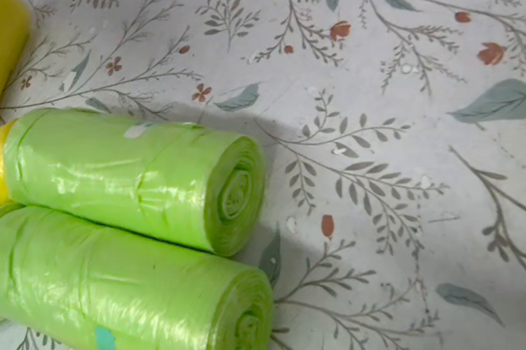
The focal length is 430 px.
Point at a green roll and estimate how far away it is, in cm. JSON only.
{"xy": [168, 181], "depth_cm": 17.5}
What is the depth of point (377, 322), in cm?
17.1
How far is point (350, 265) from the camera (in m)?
0.184
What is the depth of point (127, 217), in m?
0.188
